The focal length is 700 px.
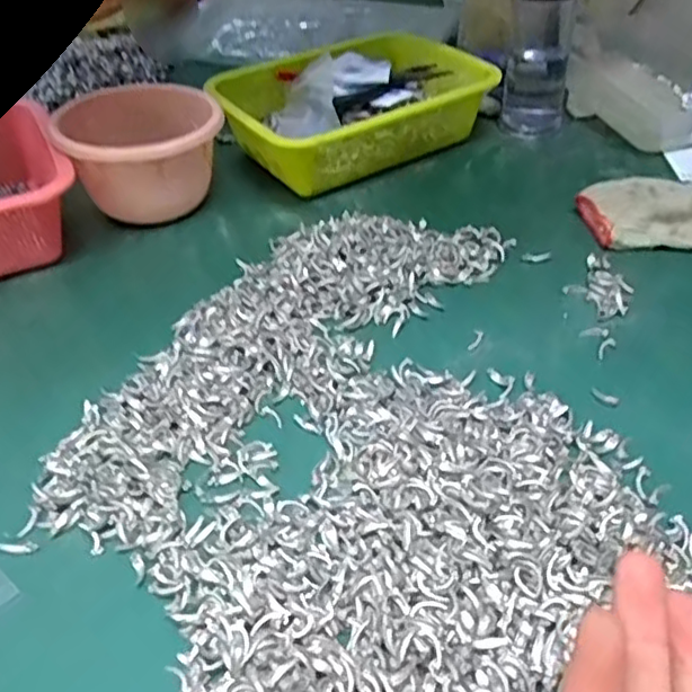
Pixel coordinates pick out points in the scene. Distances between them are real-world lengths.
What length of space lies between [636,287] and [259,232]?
32.5cm

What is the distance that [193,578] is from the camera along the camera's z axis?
0.36 metres

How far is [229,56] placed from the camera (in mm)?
955

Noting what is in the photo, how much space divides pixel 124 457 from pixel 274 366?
0.12m

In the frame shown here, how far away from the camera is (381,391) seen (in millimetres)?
464

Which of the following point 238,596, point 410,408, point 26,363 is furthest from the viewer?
point 26,363

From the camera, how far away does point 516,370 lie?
1.584ft

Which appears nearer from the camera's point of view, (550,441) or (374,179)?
(550,441)

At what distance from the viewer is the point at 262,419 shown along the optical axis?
45.5 cm

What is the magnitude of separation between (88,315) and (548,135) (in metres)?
0.52

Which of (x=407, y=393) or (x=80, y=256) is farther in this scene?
(x=80, y=256)

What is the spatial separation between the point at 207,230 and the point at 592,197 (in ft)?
1.15

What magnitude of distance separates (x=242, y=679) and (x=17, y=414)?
0.26 meters

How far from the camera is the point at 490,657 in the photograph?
1.051ft

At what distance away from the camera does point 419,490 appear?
39.0 cm

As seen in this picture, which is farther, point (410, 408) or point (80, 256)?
point (80, 256)

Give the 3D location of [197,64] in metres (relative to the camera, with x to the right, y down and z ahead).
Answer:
(-0.207, -0.393, 0.975)

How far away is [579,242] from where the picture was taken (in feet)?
1.98

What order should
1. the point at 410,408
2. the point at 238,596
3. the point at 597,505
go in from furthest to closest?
the point at 410,408
the point at 597,505
the point at 238,596

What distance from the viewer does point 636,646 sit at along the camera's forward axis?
0.17 metres

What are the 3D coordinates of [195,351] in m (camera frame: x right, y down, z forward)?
(-0.106, 0.004, 0.493)

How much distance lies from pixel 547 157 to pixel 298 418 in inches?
17.68

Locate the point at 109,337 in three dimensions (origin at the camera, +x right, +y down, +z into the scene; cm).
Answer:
(-18.2, -0.7, 53.7)
